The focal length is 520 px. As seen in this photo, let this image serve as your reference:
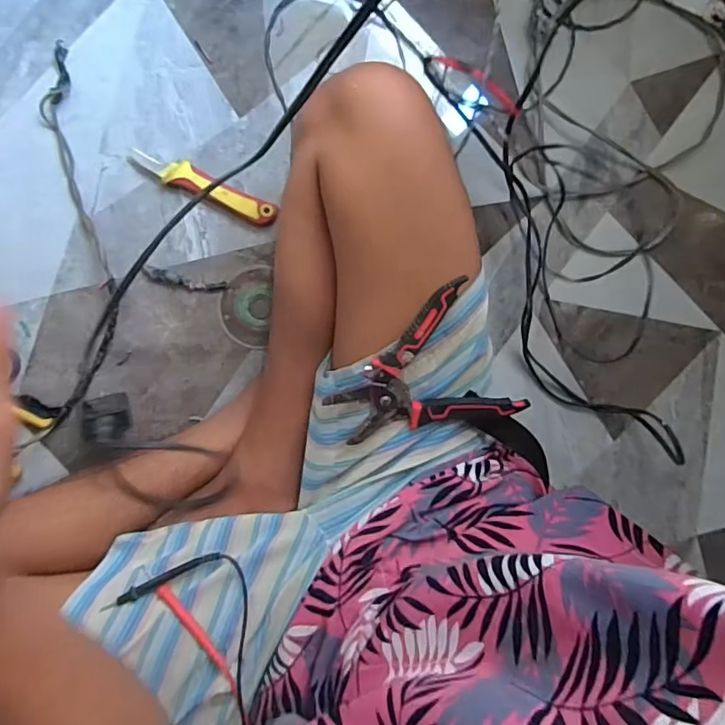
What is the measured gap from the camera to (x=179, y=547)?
0.51 m

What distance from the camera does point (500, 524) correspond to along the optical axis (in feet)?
1.45

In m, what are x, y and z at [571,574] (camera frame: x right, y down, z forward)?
(0.111, 0.110, 0.300)

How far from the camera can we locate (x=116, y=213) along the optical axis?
0.56 m

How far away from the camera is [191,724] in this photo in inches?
19.02

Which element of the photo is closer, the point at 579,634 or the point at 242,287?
the point at 579,634

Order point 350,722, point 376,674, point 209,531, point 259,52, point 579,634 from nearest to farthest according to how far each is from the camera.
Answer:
point 579,634, point 350,722, point 376,674, point 209,531, point 259,52

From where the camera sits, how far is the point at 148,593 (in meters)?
0.49

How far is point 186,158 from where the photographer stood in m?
0.56

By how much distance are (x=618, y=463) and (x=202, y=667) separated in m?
0.52

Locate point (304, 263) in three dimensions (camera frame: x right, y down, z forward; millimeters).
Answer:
(-50, -88, 443)

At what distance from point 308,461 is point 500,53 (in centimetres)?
54.4

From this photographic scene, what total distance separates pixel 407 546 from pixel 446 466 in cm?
7.4

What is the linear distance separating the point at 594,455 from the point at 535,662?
0.42 m

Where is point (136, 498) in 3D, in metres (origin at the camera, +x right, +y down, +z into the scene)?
(-0.217, 0.125, 0.522)

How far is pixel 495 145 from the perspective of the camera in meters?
0.56

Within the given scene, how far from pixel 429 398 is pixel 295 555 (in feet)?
0.59

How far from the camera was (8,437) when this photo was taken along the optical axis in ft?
0.81

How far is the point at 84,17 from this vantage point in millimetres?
533

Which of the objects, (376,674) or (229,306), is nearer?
(376,674)

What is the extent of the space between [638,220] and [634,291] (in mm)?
108

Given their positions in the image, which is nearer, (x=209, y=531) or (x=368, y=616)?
(x=368, y=616)

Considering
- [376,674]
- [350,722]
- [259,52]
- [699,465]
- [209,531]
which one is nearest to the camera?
[350,722]
